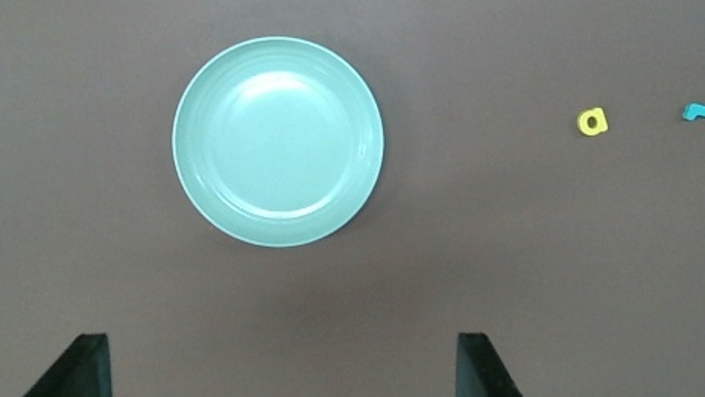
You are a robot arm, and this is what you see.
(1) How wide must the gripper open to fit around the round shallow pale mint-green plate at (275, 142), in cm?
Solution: Just about 19.9cm.
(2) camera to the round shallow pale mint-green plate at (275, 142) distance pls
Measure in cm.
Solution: Somewhere near 56.8cm.
